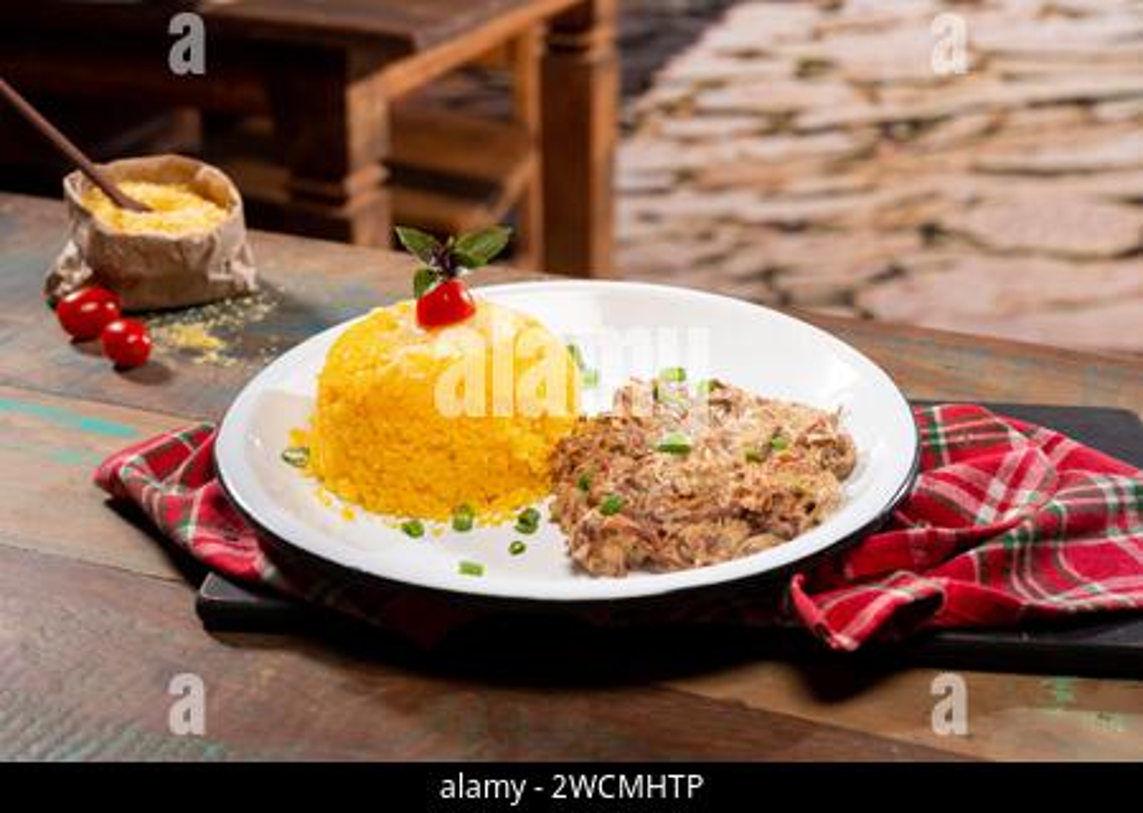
What's the depth of the green herb garnish @ [450, 252] in this frame in millimetres?
898 mm
Can you tell how far the spot at [237, 560] is from the camera in millimetres?
830 mm
Estimate the distance from the camera to the shredded dried meat. In millimetres, please.
822 mm
I'd like the distance from the camera to the spot at [466, 621]. In millimetres, please.
803 mm
